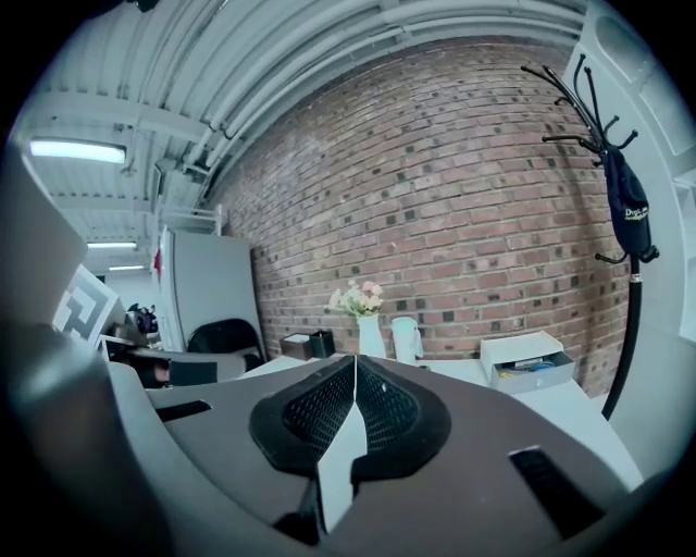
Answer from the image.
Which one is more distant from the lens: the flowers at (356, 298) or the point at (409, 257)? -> Farther: the point at (409, 257)
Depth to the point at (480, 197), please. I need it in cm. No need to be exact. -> 48cm, roughly.
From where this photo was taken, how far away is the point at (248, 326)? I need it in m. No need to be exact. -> The point at (248, 326) sits about 0.90m away.
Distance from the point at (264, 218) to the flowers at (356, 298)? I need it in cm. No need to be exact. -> Approximately 95cm.
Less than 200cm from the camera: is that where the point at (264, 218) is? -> yes
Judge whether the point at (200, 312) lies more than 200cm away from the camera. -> no
